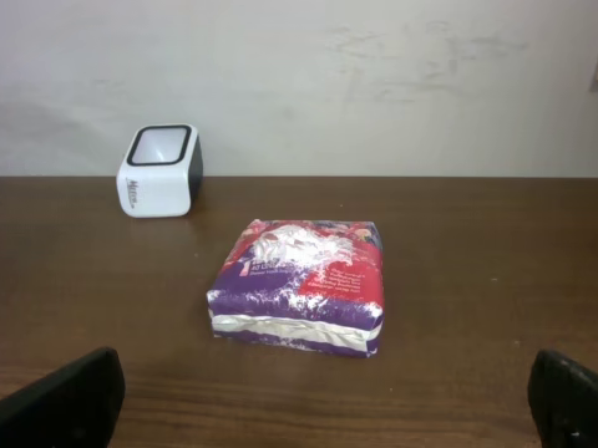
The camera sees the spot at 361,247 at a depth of 34.0 centimeters.
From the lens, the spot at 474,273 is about 39.6 centimeters away.
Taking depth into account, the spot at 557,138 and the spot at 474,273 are 31.0 centimeters apart.
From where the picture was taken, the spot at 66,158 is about 67.0 centimeters away.
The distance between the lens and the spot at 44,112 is 63.5 centimeters.
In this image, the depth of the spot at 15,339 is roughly 35.4 centimeters.
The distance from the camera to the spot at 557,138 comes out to 56.1 centimeters.
